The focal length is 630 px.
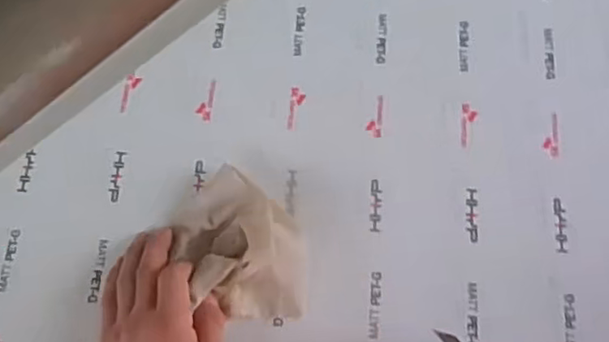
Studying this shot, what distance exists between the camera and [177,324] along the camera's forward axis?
0.47m

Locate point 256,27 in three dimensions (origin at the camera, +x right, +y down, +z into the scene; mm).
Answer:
(-49, -146, 634)

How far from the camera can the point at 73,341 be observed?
0.52 m

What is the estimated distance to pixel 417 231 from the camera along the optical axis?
0.57 m

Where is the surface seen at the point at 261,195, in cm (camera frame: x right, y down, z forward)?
(-3.8, 2.1, 54.5)

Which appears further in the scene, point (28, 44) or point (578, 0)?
point (28, 44)

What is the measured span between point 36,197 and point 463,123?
0.41 metres

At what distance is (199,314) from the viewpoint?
1.631 feet

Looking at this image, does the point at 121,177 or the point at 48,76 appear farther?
the point at 48,76

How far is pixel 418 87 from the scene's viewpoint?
0.62 meters

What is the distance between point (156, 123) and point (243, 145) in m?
0.09

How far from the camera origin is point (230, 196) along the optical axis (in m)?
0.56

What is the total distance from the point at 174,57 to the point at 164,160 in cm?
11.1

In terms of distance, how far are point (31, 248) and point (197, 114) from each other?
197 millimetres

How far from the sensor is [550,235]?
1.896ft

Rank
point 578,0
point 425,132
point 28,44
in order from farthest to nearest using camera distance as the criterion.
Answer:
point 28,44, point 578,0, point 425,132

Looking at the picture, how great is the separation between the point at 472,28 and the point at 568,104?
117mm

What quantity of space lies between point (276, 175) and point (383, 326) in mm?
163

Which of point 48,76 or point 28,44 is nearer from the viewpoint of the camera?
point 48,76

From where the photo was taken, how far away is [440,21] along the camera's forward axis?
25.71 inches

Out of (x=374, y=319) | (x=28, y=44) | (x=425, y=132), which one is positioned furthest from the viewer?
(x=28, y=44)

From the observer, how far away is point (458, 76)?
63.1 cm

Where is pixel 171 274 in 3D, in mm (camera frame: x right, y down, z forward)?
(-106, 83, 492)
